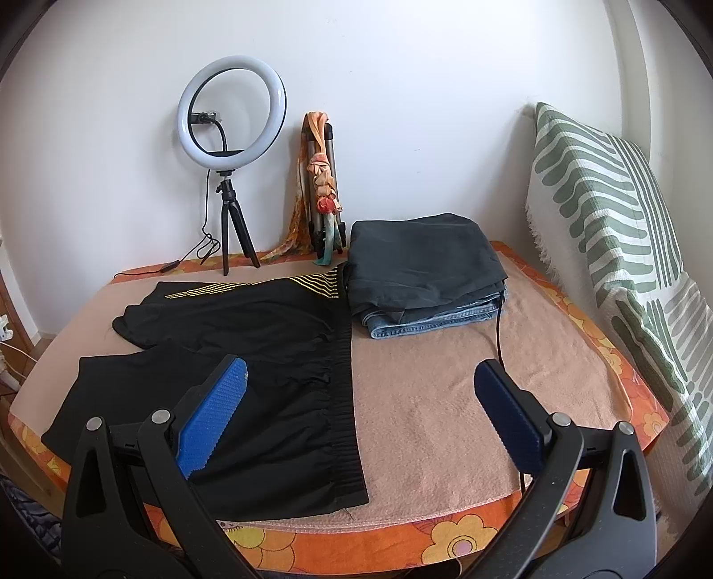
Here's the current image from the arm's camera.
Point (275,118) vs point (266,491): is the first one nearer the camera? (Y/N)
N
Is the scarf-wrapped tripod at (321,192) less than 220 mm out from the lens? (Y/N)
N
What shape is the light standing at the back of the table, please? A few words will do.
A round ring
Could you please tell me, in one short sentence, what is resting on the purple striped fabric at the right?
The patterned fabric at the right is green and white, not purple, and nothing is resting on it.
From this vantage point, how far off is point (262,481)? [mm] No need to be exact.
207 mm
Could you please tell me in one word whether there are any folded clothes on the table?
Yes
